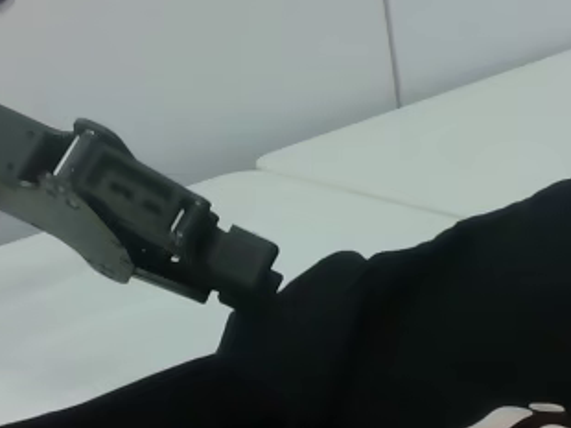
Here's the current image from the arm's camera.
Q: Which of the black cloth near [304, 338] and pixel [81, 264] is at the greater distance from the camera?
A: Pixel [81, 264].
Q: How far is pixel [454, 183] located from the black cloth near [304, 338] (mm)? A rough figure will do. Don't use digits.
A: Two hundred eighty-five millimetres.
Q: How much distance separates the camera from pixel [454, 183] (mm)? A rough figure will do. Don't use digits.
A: Seven hundred seventy-four millimetres.
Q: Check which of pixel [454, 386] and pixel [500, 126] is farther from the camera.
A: Pixel [500, 126].
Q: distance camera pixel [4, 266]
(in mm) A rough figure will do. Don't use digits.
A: Seven hundred eighty millimetres.
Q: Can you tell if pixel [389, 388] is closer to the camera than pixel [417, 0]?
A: Yes.
